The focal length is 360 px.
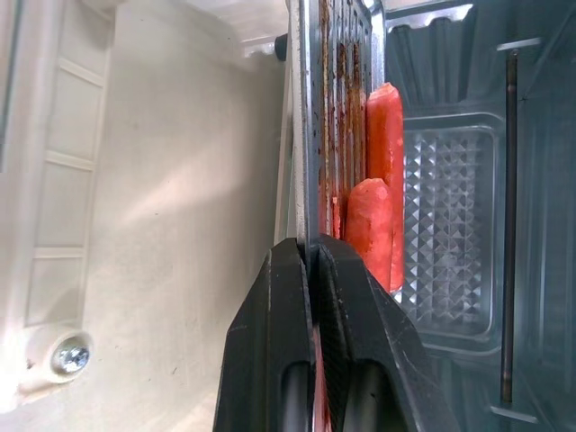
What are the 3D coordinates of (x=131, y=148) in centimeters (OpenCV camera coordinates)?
(-7.3, -3.3, 17.2)

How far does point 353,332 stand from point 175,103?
180 mm

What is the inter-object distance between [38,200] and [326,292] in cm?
11.3

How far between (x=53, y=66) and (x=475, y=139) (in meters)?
0.296

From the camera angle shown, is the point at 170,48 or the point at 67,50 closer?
the point at 67,50

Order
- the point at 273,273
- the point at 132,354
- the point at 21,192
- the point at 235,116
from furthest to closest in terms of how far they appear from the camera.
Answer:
1. the point at 235,116
2. the point at 132,354
3. the point at 21,192
4. the point at 273,273

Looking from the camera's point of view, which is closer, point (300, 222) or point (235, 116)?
point (300, 222)

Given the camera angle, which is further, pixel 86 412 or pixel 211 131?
pixel 211 131

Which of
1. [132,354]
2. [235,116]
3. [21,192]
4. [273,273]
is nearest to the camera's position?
[273,273]

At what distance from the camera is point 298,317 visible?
0.063 metres

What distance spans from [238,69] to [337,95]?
0.151 meters

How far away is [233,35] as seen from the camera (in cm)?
25.2

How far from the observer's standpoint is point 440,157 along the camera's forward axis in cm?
31.1

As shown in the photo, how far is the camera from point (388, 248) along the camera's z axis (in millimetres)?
129

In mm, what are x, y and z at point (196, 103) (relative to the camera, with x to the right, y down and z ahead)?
(-53, -70, 219)

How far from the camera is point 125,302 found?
166mm

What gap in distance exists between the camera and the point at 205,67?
227mm

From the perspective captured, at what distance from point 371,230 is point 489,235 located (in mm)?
222

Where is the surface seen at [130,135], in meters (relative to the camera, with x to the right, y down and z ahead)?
(-0.074, -0.039, 0.171)

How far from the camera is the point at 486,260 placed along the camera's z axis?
0.965 ft

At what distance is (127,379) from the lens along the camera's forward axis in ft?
0.545

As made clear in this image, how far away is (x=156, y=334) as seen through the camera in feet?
0.599

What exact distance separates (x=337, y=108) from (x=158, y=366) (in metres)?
0.155
